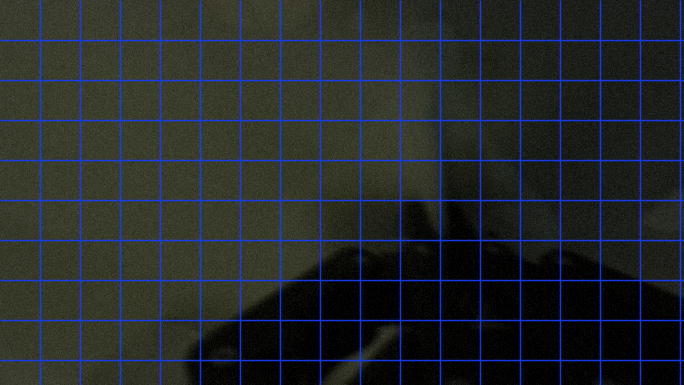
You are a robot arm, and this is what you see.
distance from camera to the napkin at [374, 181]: 161 mm
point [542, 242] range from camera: 167 mm
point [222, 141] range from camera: 158 mm
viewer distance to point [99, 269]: 190 mm
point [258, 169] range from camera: 163 mm
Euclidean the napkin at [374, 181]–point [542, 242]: 73 mm
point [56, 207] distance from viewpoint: 176 mm
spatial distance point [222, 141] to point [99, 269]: 89 mm
